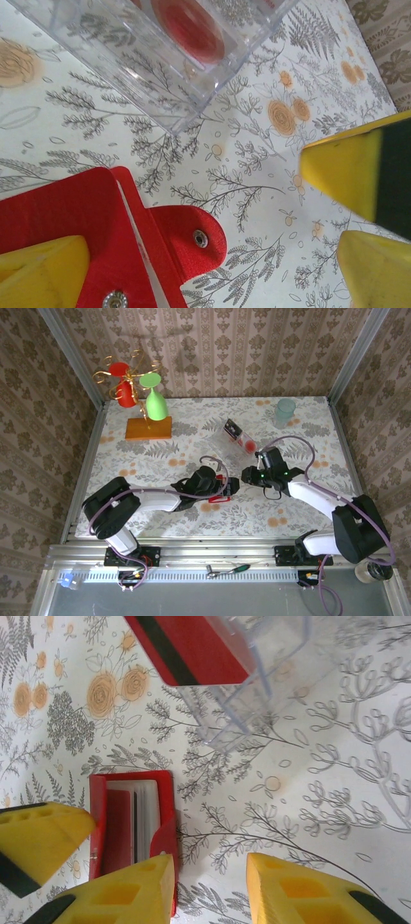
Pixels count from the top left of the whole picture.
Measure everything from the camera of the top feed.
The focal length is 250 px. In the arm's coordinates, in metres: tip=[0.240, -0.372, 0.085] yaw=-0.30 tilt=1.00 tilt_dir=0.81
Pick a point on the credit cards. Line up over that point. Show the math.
Credit cards: at (57, 212)
Going straight down, the gripper lands at: (152, 251)
Error right in the picture ≈ -0.051 m
Error up in the picture ≈ 0.013 m
Picture right, in the arm's axes = (cos(yaw), sin(yaw)) = (cos(-0.30), sin(-0.30)) = (0.955, -0.296)
Picture up, in the arm's axes = (-sin(yaw), cos(yaw)) = (0.296, 0.955)
Move = error right × picture right + error up × picture up = -0.051 × (0.955, -0.296) + 0.013 × (0.296, 0.955) = (-0.045, 0.028) m
Target = tip + move = (0.240, -0.372) + (-0.045, 0.028) = (0.195, -0.344) m
Length of the move = √((-0.045)² + 0.028²) = 0.053 m
Already lined up (within 0.02 m)? 0.053 ≥ 0.02, so no
